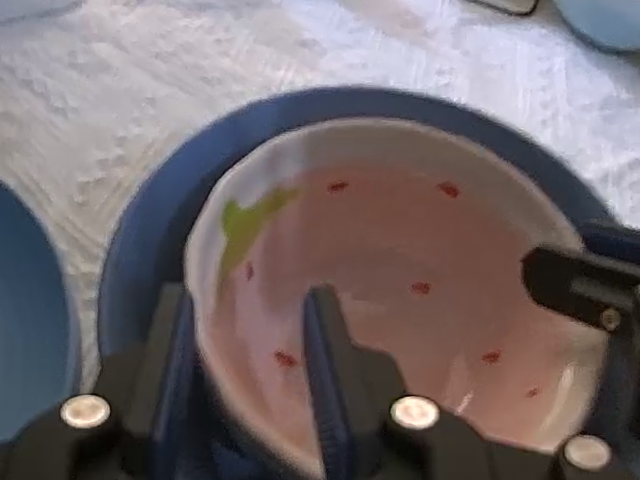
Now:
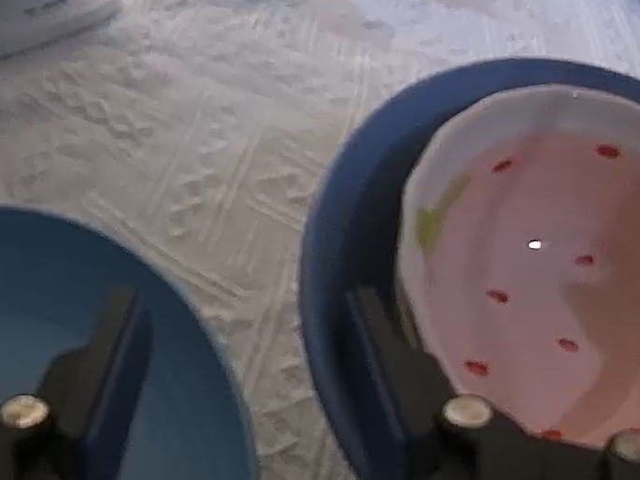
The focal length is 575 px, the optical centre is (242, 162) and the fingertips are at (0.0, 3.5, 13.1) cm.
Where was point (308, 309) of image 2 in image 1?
[110, 280]
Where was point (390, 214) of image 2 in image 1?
[196, 209]
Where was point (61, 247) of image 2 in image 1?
out of view
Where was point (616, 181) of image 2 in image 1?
[454, 218]
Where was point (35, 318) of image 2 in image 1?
out of view
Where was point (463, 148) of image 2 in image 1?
[291, 162]
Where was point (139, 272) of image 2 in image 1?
[30, 226]
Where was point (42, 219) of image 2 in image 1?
out of view
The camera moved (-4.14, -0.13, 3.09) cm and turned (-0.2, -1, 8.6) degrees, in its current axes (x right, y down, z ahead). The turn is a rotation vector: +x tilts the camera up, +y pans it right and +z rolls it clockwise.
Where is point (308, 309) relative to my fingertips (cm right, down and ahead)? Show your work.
In image 1: (110, 280)
Lens distortion: small
Corrected for the turn = (110, 280) rotated by (0.2, 1, -8.6) degrees = (139, 295)
Parallax in x = 139 - 308 = -169 px
Pixels from centre = 139 - 242 = -103 px
Depth = (focal length * move right - pixels from centre * move ahead) / parallax = (575 * (-4.14) - (-103) * 3.09) / (-169) = (-2380.5 - (-318.27)) / (-169) = -2062.23 / (-169) = 12.2 cm
Right of the camera = (x - centre x) * depth / focal length = (308 - 242) * 12.2 / 575 = 1.4 cm
Down from the camera = (y - centre y) * depth / focal length = (309 - 162) * 12.2 / 575 = 3.1 cm
From the fingertips = (right, down, depth) - fingertips = (1.4, 3.1, 12.2) - (0.0, 3.5, 13.1) = (1.4, -0.4, -0.9) cm
Between the fingers? yes
